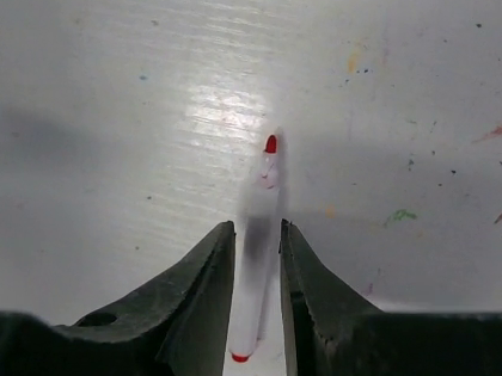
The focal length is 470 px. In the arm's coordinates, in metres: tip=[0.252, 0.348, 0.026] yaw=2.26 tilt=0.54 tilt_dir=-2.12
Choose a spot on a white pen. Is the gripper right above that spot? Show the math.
White pen: at (256, 263)
Spot straight below the gripper: (263, 220)
Offset right in the image ≈ -0.003 m
Offset up in the image ≈ -0.017 m
Image right, in the arm's axes = (cos(yaw), sin(yaw)) = (cos(2.26), sin(2.26)) = (-0.636, 0.772)
Image up, in the arm's axes = (-sin(yaw), cos(yaw)) = (-0.772, -0.636)
Move = offset right × image right + offset up × image up = -0.003 × (-0.636, 0.772) + (-0.017) × (-0.772, -0.636) = (0.015, 0.008) m
Target = tip + move = (0.252, 0.348) + (0.015, 0.008) = (0.267, 0.356) m
Length of the move = √(0.015² + 0.008²) = 0.017 m
Lined up (within 0.02 m)? 0.017 < 0.02, so yes
